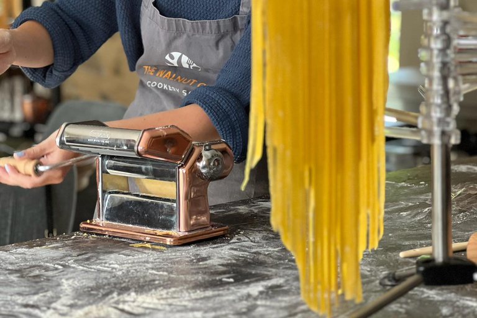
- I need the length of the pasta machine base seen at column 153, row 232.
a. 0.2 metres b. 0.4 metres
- a.
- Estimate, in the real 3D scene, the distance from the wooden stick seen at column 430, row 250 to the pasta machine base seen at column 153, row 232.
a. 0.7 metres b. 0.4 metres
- b.
